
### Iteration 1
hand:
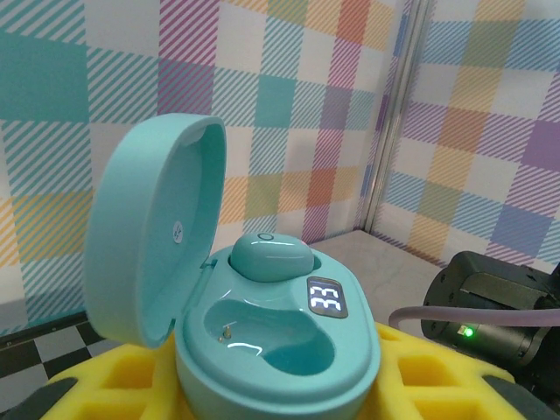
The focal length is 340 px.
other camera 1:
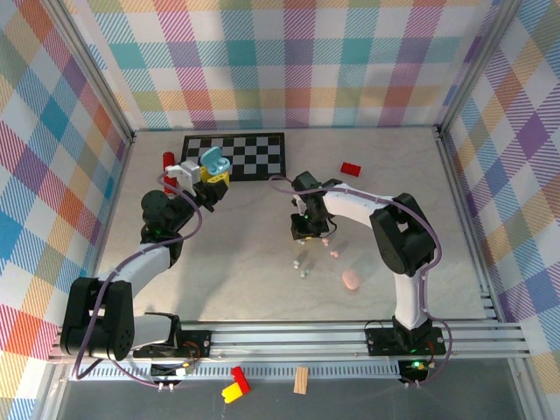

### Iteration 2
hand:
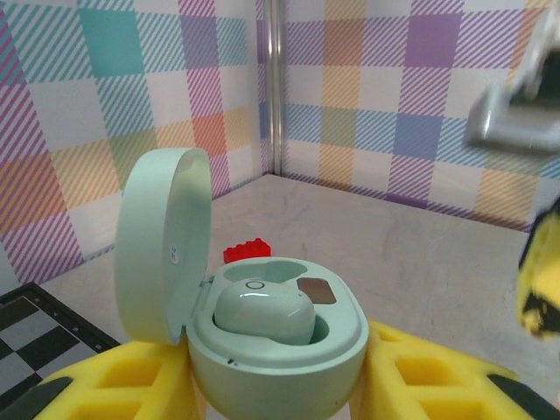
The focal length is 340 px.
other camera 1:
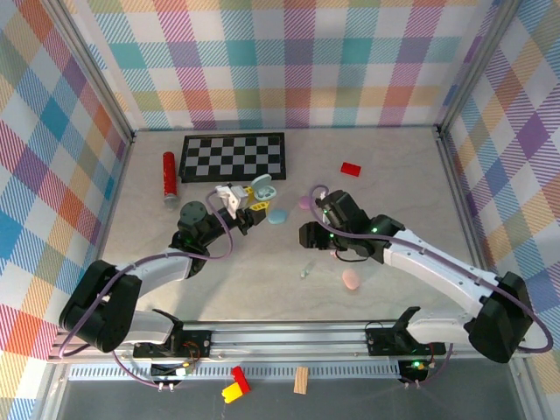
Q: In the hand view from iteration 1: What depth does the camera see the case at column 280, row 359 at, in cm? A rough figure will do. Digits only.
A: 6
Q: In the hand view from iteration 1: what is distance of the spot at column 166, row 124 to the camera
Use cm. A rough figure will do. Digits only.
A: 6
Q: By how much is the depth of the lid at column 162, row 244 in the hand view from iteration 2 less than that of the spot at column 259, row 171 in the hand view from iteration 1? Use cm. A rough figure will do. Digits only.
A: 59
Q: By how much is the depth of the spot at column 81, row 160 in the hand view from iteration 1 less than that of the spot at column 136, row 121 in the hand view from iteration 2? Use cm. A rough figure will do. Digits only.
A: 13
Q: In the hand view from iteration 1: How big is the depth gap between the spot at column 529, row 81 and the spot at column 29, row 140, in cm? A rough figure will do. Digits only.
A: 28
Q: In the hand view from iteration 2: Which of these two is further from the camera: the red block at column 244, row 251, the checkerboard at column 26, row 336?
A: red block
